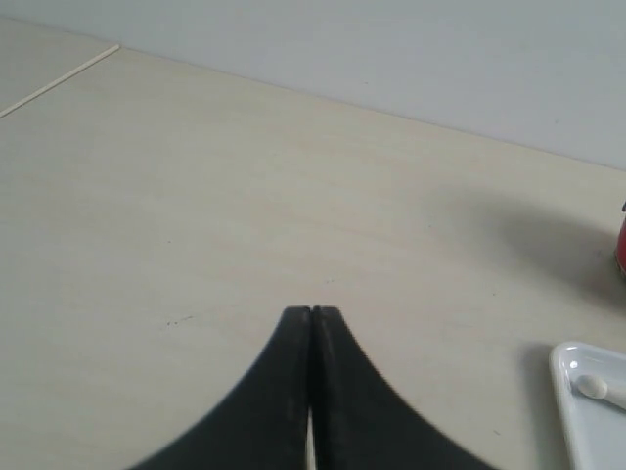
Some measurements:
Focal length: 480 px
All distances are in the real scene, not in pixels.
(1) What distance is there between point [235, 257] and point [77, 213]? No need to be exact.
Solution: ~13cm
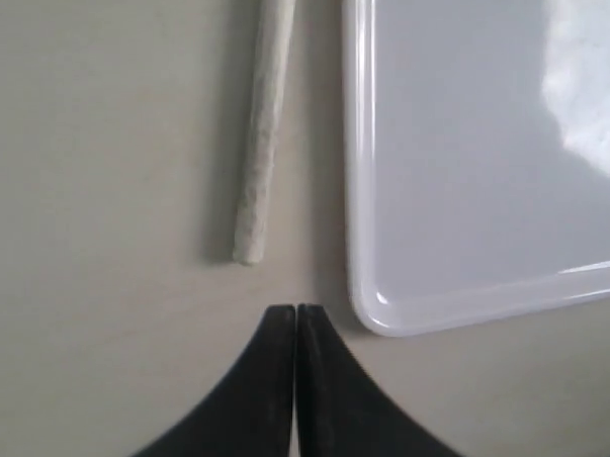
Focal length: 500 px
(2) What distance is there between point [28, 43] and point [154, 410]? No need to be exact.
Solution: ~17cm
